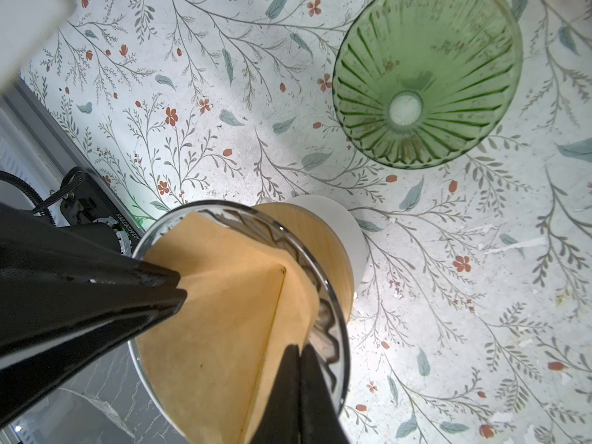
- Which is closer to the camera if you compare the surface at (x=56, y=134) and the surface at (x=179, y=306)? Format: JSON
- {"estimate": "surface at (x=179, y=306)"}
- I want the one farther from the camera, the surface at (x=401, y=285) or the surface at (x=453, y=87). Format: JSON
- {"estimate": "surface at (x=401, y=285)"}
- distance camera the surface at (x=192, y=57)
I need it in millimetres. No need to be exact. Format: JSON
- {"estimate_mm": 268}
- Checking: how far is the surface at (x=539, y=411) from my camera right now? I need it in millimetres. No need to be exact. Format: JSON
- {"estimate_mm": 207}
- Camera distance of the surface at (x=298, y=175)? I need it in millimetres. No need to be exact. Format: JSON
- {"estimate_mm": 247}
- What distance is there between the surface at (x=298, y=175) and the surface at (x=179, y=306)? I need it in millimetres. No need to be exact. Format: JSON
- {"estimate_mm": 162}
